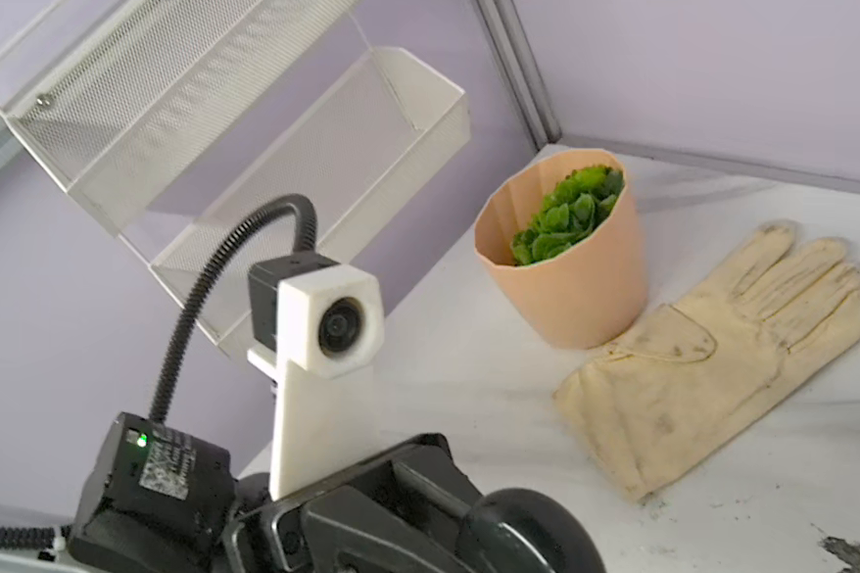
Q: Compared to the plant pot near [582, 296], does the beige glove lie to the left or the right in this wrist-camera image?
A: right
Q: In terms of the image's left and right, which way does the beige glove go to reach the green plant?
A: left
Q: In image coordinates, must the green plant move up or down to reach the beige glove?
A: down
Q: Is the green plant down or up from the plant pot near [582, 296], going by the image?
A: up
